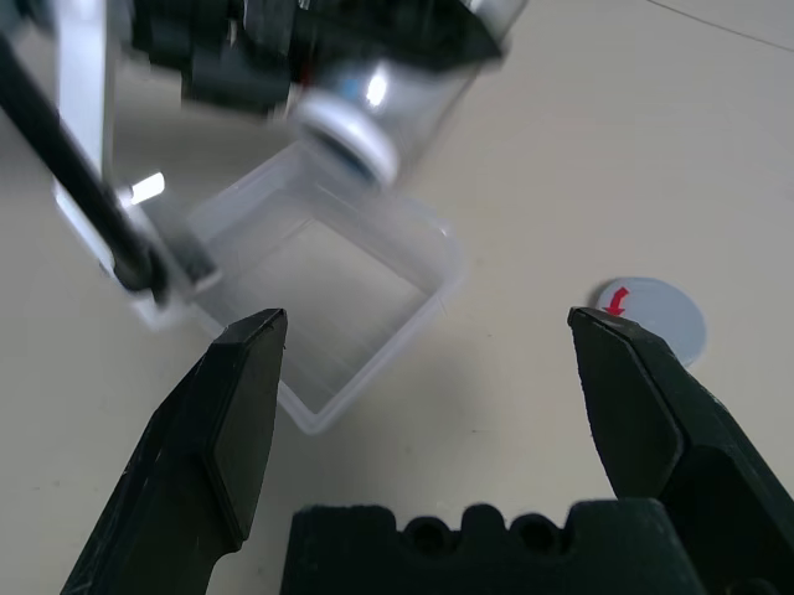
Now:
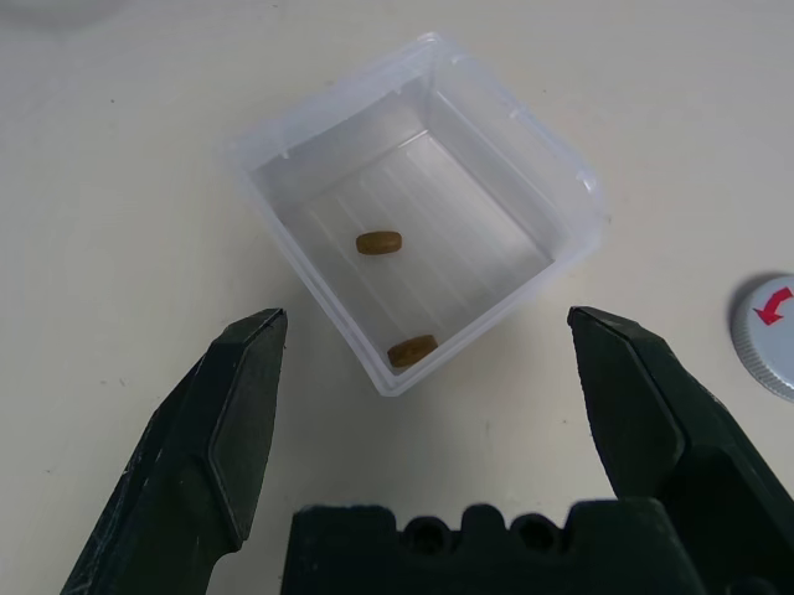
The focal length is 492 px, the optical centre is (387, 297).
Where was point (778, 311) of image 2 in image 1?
[621, 306]
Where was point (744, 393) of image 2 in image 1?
hidden
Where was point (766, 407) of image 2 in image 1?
hidden
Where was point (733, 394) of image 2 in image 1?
hidden
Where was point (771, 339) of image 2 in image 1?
hidden
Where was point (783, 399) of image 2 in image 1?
hidden
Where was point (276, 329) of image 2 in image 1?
on the gripper
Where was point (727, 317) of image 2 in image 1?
hidden
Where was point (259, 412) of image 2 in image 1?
on the gripper
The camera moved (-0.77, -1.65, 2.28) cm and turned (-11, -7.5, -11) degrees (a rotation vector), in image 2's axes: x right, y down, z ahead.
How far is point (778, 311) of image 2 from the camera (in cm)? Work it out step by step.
In image 1: (621, 306)
Lens distortion: small
With the camera's turn undone = (621, 306) rotated by (11, 7.5, 11) degrees = (710, 263)
Parallax in x = 710 - 778 = -68 px
Pixels from centre = 710 - 387 = 323 px
Depth = (focal length * move right - pixels from centre * move ahead) / parallax = (492 * (-0.77) - 323 * 2.28) / (-68) = (-378.84 - 736.44) / (-68) = -1115.28 / (-68) = 16.4 cm
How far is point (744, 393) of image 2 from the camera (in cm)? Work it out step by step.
In image 1: hidden, so can't triangulate
Estimated depth ≈ 15.7 cm
